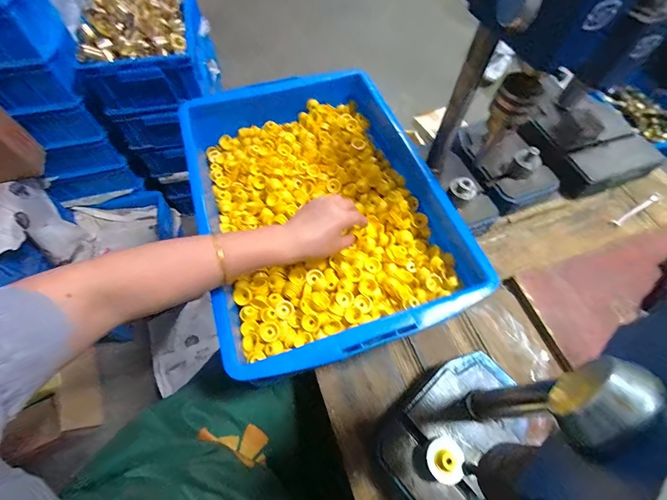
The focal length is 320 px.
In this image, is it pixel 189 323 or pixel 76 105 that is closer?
pixel 76 105

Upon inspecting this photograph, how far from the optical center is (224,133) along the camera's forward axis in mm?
609

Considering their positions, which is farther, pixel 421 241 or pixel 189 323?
pixel 189 323

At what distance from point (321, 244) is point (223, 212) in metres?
0.236

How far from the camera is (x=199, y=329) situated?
102.2cm

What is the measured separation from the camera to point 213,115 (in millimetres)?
560

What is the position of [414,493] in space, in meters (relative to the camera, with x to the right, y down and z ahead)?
(0.091, 0.274, 0.359)

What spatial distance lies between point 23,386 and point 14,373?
0.018m

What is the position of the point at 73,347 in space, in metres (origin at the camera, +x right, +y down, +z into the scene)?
(-0.226, 0.085, 0.276)

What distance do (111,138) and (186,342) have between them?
2.053 feet

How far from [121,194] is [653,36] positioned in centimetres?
120.9

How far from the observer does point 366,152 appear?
57.6cm

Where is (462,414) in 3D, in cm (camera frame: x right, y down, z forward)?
(16.2, 20.6, 40.0)

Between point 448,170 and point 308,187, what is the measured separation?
254 mm

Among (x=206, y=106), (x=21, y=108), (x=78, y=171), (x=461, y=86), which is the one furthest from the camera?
(x=78, y=171)

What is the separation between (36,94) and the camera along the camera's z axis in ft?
2.353

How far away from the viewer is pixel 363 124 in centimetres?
60.5

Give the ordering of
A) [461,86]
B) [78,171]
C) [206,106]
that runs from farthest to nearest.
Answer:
[78,171] → [206,106] → [461,86]

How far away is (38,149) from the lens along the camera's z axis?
2.554ft

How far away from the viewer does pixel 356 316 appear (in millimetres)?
430

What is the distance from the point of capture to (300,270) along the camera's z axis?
46.5 cm

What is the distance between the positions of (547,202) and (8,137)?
1.145m

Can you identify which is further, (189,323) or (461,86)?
(189,323)
